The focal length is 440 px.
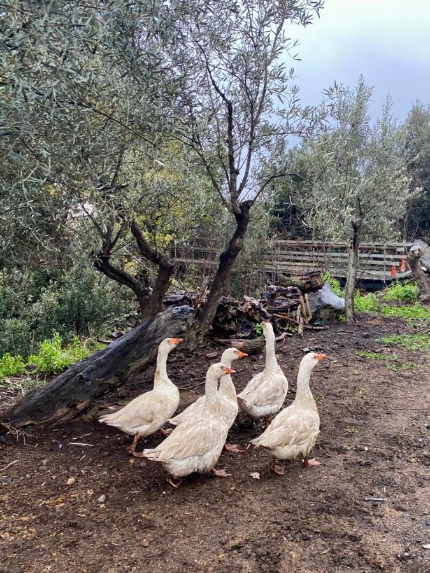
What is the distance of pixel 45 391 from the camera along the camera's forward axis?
4793 millimetres

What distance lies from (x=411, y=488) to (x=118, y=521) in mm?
2421

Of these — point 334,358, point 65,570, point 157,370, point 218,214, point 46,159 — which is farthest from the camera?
point 218,214

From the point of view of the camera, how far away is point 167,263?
6578mm

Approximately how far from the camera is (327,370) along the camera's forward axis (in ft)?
22.6

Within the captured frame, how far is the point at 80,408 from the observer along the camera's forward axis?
4.79 metres

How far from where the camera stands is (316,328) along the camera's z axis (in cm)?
938

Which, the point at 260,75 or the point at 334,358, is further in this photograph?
the point at 334,358

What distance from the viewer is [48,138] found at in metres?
3.23

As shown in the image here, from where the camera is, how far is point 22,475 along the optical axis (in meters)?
3.89

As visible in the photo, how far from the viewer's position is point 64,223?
5602 mm

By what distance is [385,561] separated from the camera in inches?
110

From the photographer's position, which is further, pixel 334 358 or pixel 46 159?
pixel 334 358

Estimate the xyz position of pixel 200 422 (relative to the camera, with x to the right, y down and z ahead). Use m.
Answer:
(-0.12, 1.18, 3.80)

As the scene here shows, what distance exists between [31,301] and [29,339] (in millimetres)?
1440

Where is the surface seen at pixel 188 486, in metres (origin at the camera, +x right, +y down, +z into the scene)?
(-0.23, 1.71, 3.74)

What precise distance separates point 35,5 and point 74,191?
1.60 meters

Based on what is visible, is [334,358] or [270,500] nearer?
[270,500]

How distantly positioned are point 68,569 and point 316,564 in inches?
61.9

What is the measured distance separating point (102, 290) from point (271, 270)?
661cm

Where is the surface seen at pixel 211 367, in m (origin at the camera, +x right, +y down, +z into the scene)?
(-0.04, 0.77, 4.13)

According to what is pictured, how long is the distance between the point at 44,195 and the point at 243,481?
10.1 ft

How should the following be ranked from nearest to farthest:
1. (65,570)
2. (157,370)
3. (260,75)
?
(65,570) → (157,370) → (260,75)
